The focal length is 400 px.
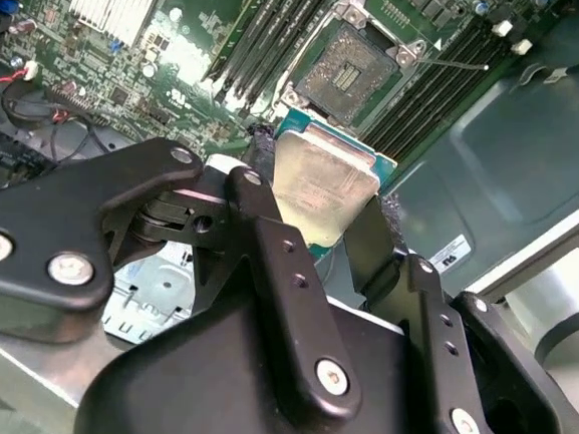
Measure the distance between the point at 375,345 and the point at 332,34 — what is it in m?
0.242

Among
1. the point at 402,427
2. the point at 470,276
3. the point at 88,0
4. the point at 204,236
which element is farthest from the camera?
the point at 88,0

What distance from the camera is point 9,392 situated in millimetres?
60

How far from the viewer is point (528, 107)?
256 mm

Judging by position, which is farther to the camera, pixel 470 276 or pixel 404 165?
pixel 404 165

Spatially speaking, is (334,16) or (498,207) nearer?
(498,207)

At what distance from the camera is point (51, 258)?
6.1cm

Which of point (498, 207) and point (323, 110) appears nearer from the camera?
point (498, 207)

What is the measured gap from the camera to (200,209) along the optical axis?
0.335 feet

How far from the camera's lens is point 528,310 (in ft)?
1.182

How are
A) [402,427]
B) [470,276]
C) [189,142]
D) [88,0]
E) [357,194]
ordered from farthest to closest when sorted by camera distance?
[189,142] → [88,0] → [470,276] → [357,194] → [402,427]

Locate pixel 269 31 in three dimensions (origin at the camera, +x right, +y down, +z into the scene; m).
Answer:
(-0.014, -0.127, 0.270)

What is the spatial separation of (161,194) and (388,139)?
251mm

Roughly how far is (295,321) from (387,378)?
0.024 metres

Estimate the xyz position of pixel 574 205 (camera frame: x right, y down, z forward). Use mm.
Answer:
(136, -5, 189)

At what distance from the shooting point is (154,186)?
0.090 meters

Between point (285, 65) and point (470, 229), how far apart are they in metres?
0.167

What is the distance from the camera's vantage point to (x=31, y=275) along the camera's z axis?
5.7cm

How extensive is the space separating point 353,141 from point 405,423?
9.6 cm

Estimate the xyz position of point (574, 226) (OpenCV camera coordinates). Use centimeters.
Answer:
(13.0, 0.4, 18.1)

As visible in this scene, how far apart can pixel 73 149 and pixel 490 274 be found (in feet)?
1.037

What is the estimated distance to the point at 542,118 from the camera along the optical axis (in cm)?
24.0

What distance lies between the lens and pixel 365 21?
0.266 meters
